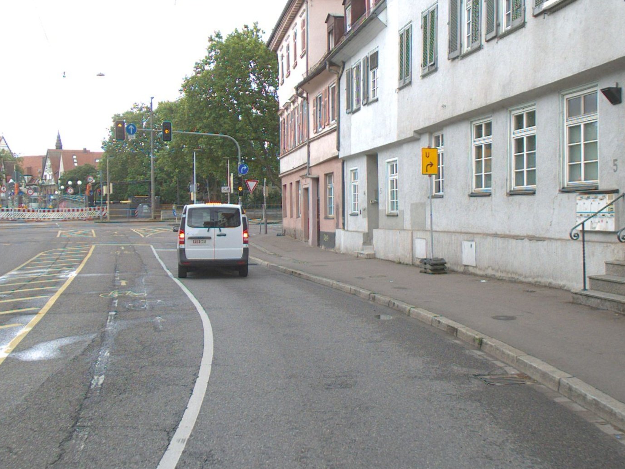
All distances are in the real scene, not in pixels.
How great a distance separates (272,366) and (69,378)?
6.62 feet

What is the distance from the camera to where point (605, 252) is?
468 inches

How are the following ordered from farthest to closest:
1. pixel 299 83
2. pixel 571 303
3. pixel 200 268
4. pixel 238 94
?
pixel 238 94, pixel 299 83, pixel 200 268, pixel 571 303

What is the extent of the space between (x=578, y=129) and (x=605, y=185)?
141 cm

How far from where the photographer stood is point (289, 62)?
40.2 m

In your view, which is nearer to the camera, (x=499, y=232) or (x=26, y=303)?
(x=26, y=303)

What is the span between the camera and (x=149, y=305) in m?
13.3

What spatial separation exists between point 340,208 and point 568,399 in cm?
2320

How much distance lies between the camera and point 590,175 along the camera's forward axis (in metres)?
12.9

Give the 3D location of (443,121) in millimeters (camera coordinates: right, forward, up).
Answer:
(3295, 18354, 2686)

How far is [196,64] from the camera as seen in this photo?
66.9 meters

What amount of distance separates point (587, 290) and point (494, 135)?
5.50 meters

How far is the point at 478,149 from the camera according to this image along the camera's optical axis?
1789 cm

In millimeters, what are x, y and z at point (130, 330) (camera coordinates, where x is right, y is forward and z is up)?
(-2548, 10356, -1278)

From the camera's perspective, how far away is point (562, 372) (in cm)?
692

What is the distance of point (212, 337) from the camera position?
958 centimetres

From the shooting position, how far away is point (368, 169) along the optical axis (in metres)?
25.8

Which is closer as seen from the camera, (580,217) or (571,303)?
(571,303)

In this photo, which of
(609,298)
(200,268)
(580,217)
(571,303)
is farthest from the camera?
(200,268)

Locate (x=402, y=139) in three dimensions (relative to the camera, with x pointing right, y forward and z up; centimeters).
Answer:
(264, 2138, 264)

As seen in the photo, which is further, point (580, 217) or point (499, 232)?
point (499, 232)

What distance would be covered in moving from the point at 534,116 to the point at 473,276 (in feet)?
12.2

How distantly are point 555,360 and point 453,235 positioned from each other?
10855mm
